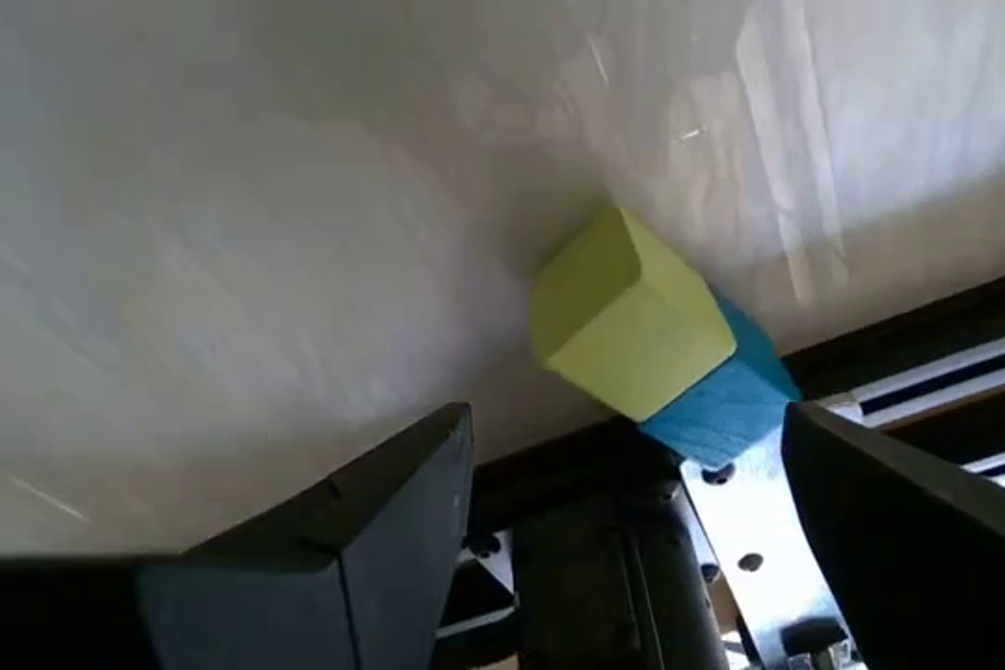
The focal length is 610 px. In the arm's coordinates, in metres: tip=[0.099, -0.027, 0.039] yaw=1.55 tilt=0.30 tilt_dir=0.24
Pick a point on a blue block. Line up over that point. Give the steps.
Blue block: at (732, 402)
Spot straight below the gripper: (608, 370)
Error right in the picture ≈ 0.029 m
Error up in the picture ≈ -0.015 m
Picture right, in the arm's axes = (cos(yaw), sin(yaw)) = (cos(1.55), sin(1.55)) = (0.021, 1.000)
Picture up, in the arm's axes = (-sin(yaw), cos(yaw)) = (-1.000, 0.021)
Move = error right · picture right + error up · picture up = 0.029 · (0.021, 1.000) + (-0.015) · (-1.000, 0.021) = (0.016, 0.029) m
New position = tip + move = (0.099, -0.027) + (0.016, 0.029) = (0.115, 0.002) m
Distance to move = √(0.016² + 0.029²) = 0.033 m
Lined up to begin with (within 0.02 m)? 0.033 ≥ 0.02, so no
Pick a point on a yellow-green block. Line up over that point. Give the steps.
Yellow-green block: at (633, 311)
Spot straight below the gripper: (608, 370)
Error right in the picture ≈ 0.004 m
Error up in the picture ≈ 0.014 m
Picture right, in the arm's axes = (cos(yaw), sin(yaw)) = (cos(1.55), sin(1.55)) = (0.021, 1.000)
Picture up, in the arm's axes = (-sin(yaw), cos(yaw)) = (-1.000, 0.021)
Move = error right · picture right + error up · picture up = 0.004 · (0.021, 1.000) + 0.014 · (-1.000, 0.021) = (-0.014, 0.004) m
New position = tip + move = (0.099, -0.027) + (-0.014, 0.004) = (0.085, -0.023) m
Distance to move = √((-0.014)² + 0.004²) = 0.015 m
Lined up to begin with (within 0.02 m)? 0.015 < 0.02, so yes
